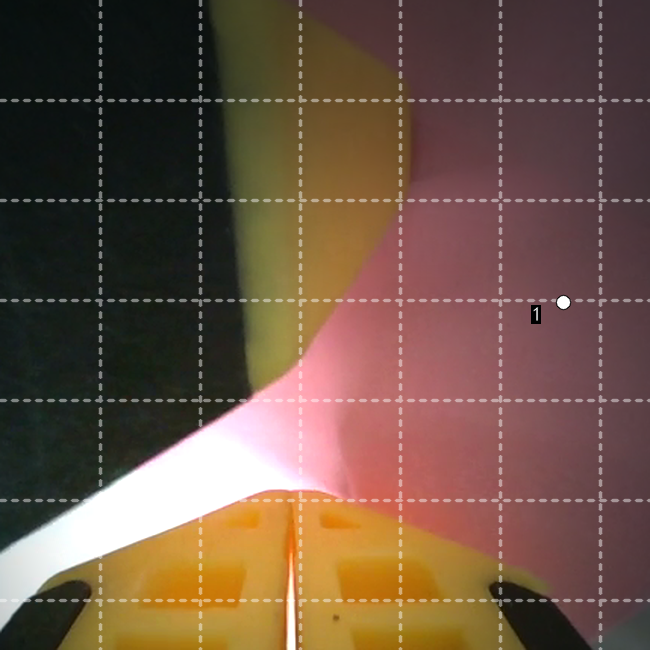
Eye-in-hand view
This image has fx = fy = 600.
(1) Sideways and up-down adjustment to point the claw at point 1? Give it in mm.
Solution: right 34, up 39
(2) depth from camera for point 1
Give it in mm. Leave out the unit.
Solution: 75
